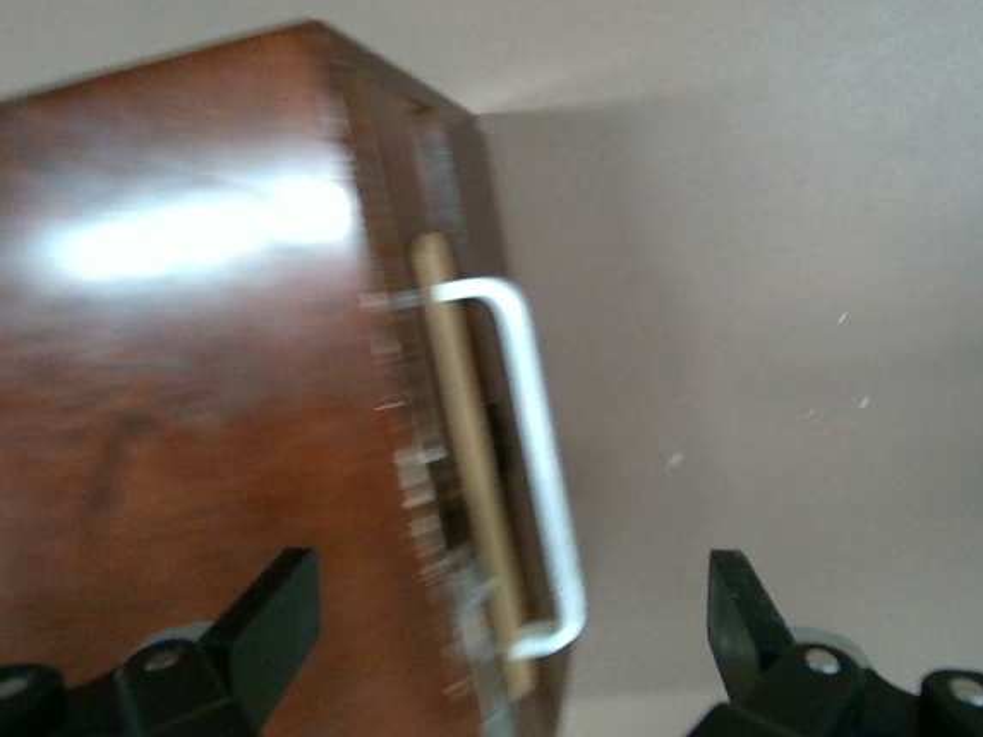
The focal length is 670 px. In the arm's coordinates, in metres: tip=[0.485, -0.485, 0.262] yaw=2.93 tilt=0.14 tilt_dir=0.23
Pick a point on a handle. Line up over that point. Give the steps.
Handle: at (536, 463)
Going straight down, the gripper lands at: (590, 368)
Error right in the image ≈ -0.014 m
Error up in the image ≈ -0.013 m
Image right, in the arm's axes = (cos(yaw), sin(yaw)) = (cos(2.93), sin(2.93)) = (-0.978, 0.210)
Image up, in the arm's axes = (-sin(yaw), cos(yaw)) = (-0.210, -0.978)
Move = error right × image right + error up × image up = -0.014 × (-0.978, 0.210) + (-0.013) × (-0.210, -0.978) = (0.016, 0.010) m
New position = tip + move = (0.485, -0.485) + (0.016, 0.010) = (0.501, -0.475) m
Distance to move = √(0.016² + 0.010²) = 0.019 m
Lined up before moving (within 0.02 m)? 0.019 < 0.02, so yes
